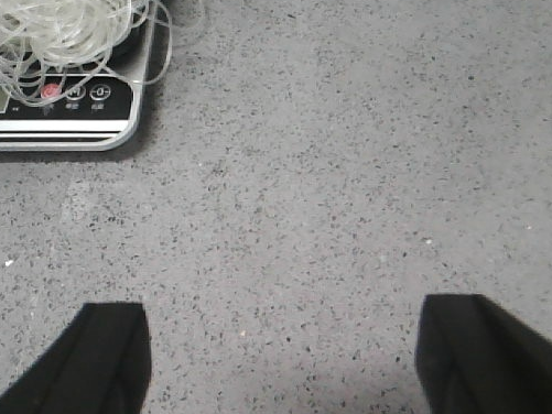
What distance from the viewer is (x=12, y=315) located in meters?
0.274

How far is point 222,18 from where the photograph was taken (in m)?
0.375

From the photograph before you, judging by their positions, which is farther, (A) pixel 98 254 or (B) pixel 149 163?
(B) pixel 149 163

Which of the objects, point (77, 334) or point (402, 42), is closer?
point (77, 334)

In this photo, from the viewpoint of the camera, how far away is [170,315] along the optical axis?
272 millimetres

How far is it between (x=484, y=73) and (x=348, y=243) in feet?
0.494

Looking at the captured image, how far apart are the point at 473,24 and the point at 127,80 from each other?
231mm

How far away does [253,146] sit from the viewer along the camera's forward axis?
0.321 metres

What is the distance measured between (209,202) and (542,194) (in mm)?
183

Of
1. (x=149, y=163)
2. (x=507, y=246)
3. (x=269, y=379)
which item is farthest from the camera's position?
(x=149, y=163)

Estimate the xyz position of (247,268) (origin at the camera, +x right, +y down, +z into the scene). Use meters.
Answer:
(-0.015, 0.032, 0.283)

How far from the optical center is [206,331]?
0.268 metres

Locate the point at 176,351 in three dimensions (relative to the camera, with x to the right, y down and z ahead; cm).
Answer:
(-4.8, 7.0, 26.3)

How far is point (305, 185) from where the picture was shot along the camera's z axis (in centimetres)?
30.7

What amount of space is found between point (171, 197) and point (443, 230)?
0.150 meters

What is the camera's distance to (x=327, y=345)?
0.863ft

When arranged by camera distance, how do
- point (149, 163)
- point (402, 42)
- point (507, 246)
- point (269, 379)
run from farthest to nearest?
point (402, 42), point (149, 163), point (507, 246), point (269, 379)

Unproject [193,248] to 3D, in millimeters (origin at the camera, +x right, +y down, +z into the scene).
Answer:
(-44, 22, 290)

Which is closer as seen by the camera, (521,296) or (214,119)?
(521,296)

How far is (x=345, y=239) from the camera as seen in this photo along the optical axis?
29.0 centimetres

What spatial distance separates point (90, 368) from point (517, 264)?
9.75 inches

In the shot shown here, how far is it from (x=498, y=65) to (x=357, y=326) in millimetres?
197

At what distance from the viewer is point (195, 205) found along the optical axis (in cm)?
30.2
